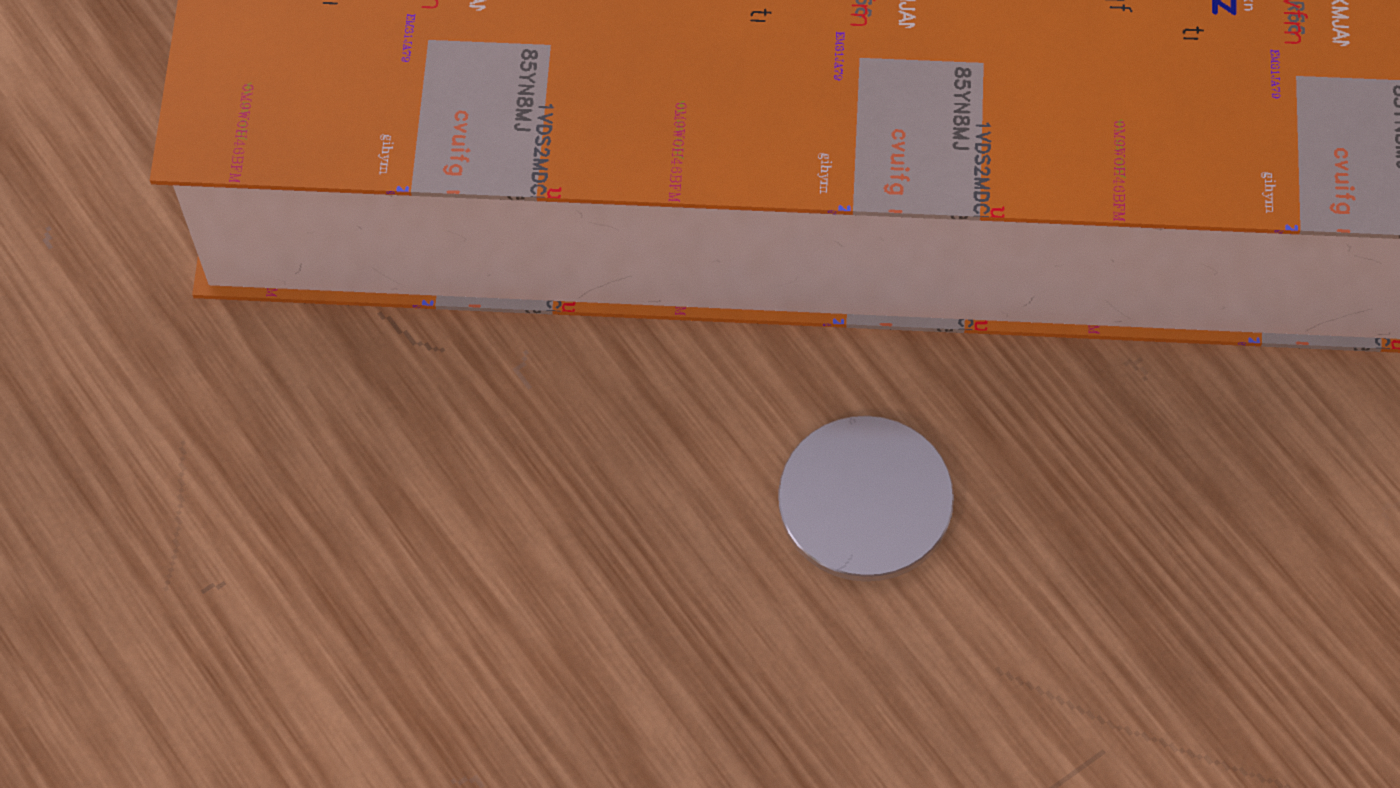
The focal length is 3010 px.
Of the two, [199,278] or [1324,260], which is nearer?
[1324,260]

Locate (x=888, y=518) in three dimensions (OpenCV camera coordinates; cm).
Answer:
(2.4, 1.6, 37.6)

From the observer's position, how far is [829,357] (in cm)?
38.8

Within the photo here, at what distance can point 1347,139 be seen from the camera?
1.196ft

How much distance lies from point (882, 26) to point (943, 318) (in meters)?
0.040

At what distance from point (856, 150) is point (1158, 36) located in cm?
4.1

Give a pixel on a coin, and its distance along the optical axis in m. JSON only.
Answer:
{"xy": [865, 498], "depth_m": 0.378}

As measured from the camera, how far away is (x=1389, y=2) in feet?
1.223

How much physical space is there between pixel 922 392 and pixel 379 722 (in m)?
0.081

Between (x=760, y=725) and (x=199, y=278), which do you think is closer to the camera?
(x=760, y=725)

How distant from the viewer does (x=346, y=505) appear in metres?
0.381

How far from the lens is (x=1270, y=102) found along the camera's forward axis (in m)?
0.367

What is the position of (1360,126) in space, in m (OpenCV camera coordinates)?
(0.080, -0.032, 0.365)

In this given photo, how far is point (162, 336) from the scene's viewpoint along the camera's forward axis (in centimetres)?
39.1

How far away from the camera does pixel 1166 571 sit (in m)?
0.375

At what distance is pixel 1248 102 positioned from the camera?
0.367 metres
